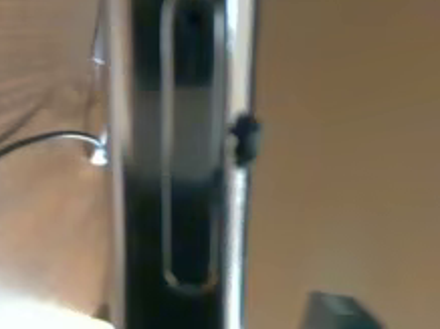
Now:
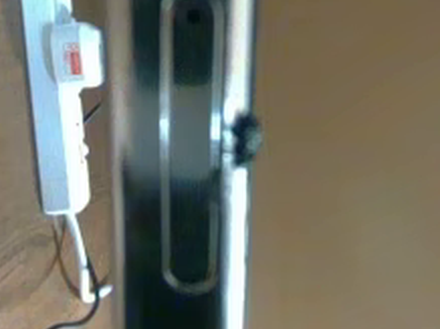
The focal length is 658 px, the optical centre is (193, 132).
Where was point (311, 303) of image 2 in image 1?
[287, 241]
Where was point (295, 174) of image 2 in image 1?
[321, 114]
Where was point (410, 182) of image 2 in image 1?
[428, 163]
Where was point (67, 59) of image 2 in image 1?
out of view
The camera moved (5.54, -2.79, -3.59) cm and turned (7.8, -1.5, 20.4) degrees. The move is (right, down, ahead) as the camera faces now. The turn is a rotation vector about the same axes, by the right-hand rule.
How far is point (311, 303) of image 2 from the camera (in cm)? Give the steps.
Match in image 1: (287, 241)
Lens distortion: small
With the camera's turn undone = (287, 241) rotated by (-7.8, 1.5, -20.4) degrees = (357, 290)
Shift in x = 357 - 311 = 46 px
Pixels from centre = 357 - 193 = 164 px
Depth = (focal length * move right - pixels from centre * move ahead) / shift = (658 * 5.54 - 164 * (-3.59)) / 46 = (3645.32 - (-588.76)) / 46 = 4234.08 / 46 = 92.0 cm
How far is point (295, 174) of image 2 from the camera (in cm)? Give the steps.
Match in image 1: (321, 114)
Lens distortion: small
With the camera's turn undone = (321, 114) rotated by (-7.8, 1.5, -20.4) degrees = (340, 155)
Shift in x = 340 - 295 = 45 px
Pixels from centre = 340 - 193 = 147 px
Depth = (focal length * move right - pixels from centre * move ahead) / shift = (658 * 5.54 - 147 * (-3.59)) / 45 = (3645.32 - (-527.73)) / 45 = 4173.05 / 45 = 92.7 cm
